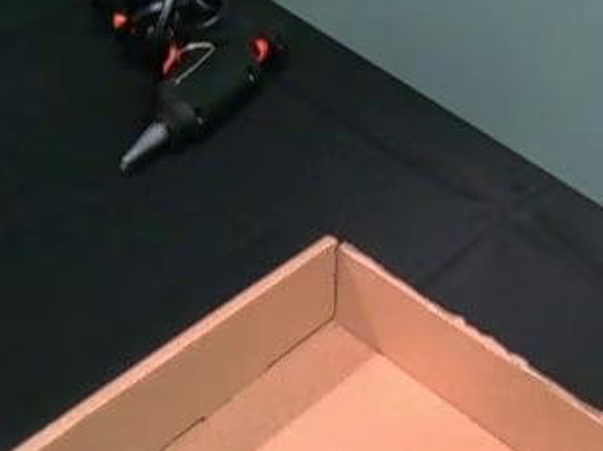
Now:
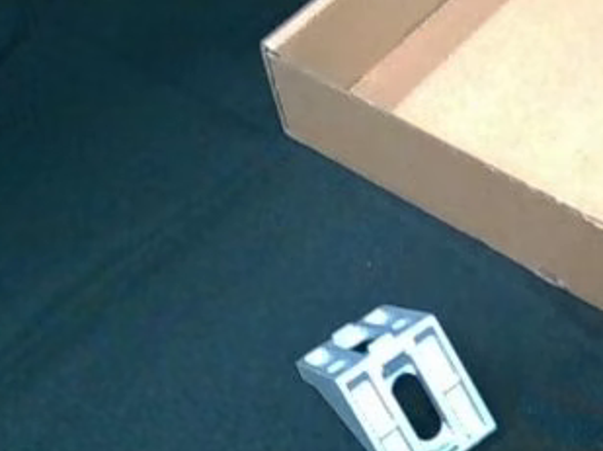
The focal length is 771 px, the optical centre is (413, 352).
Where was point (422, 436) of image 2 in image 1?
out of view
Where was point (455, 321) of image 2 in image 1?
out of view
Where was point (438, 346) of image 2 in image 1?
out of view
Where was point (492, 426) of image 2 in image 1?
out of view
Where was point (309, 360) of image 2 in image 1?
out of view
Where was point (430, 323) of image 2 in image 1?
out of view
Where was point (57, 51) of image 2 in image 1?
out of view
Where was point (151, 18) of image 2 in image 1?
out of view
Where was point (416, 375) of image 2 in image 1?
out of view
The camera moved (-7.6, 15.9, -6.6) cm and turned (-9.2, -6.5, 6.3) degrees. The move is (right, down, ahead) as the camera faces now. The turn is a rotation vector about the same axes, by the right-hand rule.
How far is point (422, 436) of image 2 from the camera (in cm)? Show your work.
Match in image 1: out of view, so can't triangulate
Depth by eye ≈ 22.2 cm
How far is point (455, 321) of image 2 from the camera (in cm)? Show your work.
Match in image 1: out of view, so can't triangulate
Depth by eye ≈ 25.0 cm
